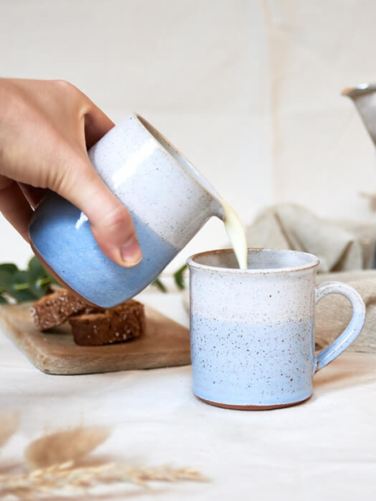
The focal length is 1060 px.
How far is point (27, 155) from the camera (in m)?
0.654
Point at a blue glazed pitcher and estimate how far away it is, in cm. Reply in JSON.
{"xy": [148, 205], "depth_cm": 66.2}
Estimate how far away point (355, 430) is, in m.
0.662
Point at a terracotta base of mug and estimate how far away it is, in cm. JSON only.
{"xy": [252, 406], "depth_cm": 68.9}
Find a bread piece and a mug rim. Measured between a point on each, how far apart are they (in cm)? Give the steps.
Bread piece: at (109, 324), depth ≈ 82.2 cm
Mug rim: at (253, 271), depth ≈ 67.1 cm
Difference in the image plane ≈ 11.2 cm
Depth difference = 82.2 - 67.1 = 15.1 cm
Distance = √(difference in the image plane² + depth difference²) = √(11.2² + 15.1²) = 18.8 cm
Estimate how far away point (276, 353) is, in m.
0.684
